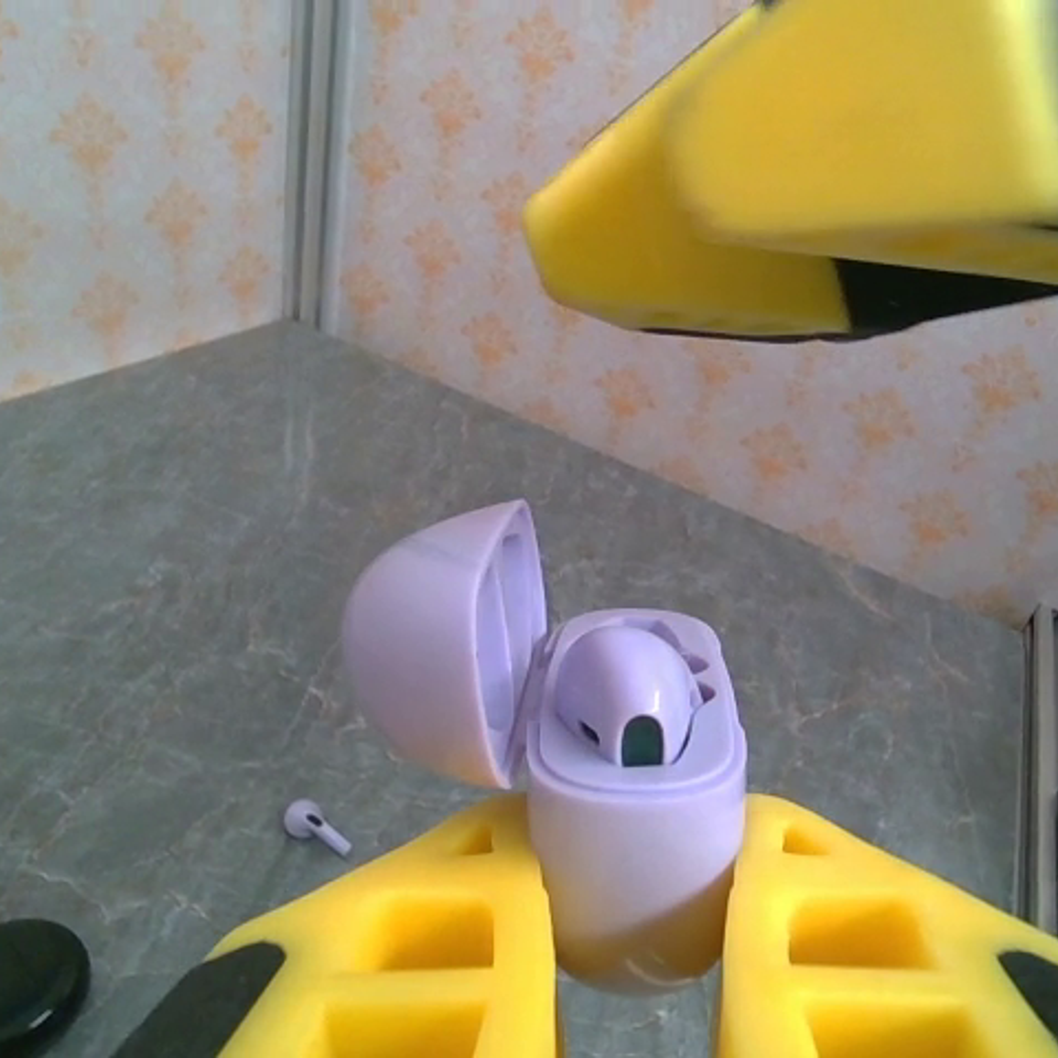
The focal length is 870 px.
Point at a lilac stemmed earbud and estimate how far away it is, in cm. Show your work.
Location: (307, 825)
Opposite edges: (289, 806), (337, 854)
Size in pixels = sqrt((337 - 289)^2 + (854 - 806)^2) = 68 px
Physical size: about 2.9 cm
Depth = focal length * physical size / size in pixels = 870 * 2.9 / 68 = 37.1 cm
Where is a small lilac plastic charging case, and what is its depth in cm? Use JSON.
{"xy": [616, 704], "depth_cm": 7.3}
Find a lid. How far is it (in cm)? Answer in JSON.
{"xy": [444, 618], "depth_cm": 7.4}
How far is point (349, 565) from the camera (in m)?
0.53
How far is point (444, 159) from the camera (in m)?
0.75
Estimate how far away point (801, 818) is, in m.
0.08
